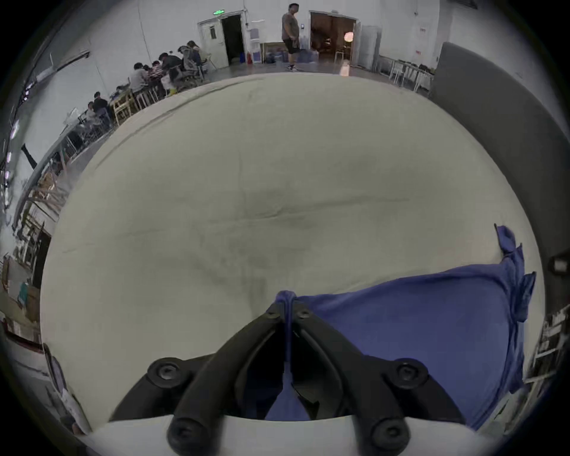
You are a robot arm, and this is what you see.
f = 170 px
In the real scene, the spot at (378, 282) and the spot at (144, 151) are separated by 54.0 cm, point to point.
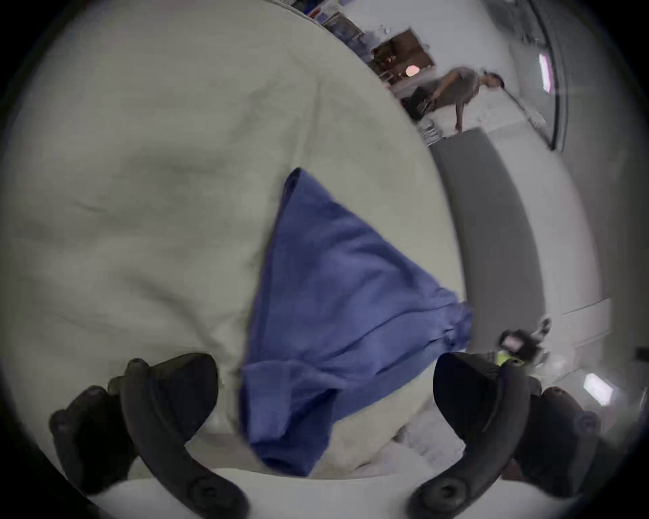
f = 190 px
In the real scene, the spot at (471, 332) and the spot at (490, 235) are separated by 54.6 cm, point to point.
